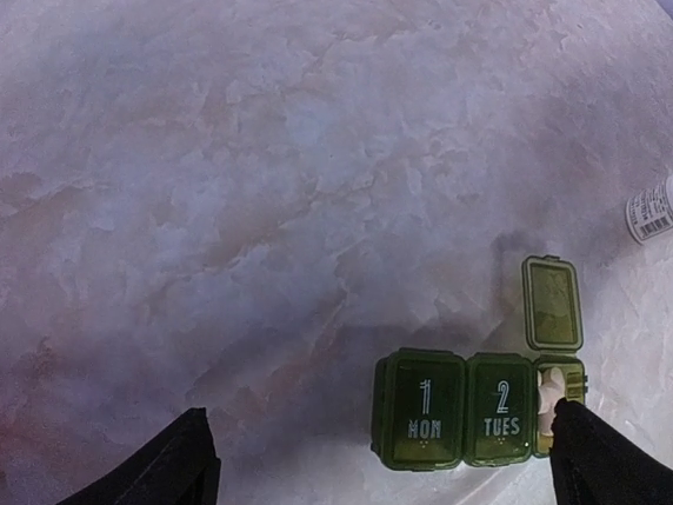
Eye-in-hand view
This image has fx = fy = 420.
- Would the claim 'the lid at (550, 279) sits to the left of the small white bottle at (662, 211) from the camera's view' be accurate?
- Yes
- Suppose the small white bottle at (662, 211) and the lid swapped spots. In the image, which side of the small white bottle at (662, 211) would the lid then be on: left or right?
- Right
